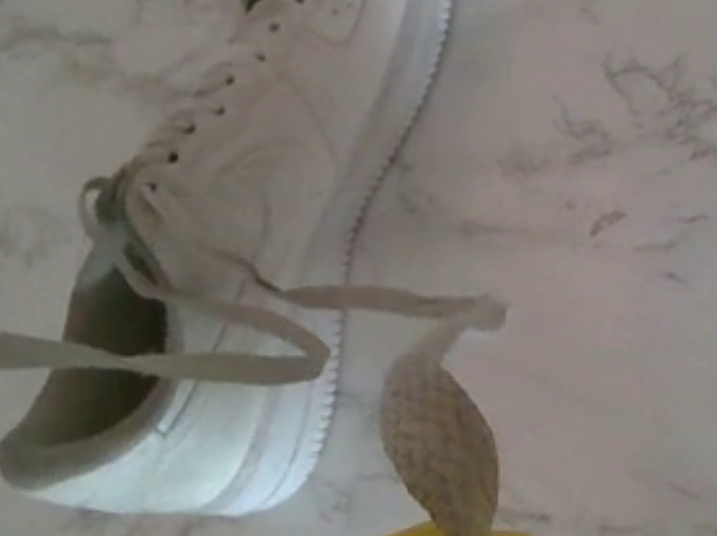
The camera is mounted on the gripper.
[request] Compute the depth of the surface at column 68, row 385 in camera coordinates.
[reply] About 39.2 cm.
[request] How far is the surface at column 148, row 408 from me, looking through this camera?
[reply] 36.3 cm.
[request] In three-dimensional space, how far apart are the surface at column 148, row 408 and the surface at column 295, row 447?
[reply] Estimated: 7.1 cm.
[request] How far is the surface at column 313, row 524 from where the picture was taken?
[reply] About 42.0 cm from the camera.
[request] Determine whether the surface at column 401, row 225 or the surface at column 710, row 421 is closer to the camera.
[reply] It looks like the surface at column 710, row 421 is nearer.
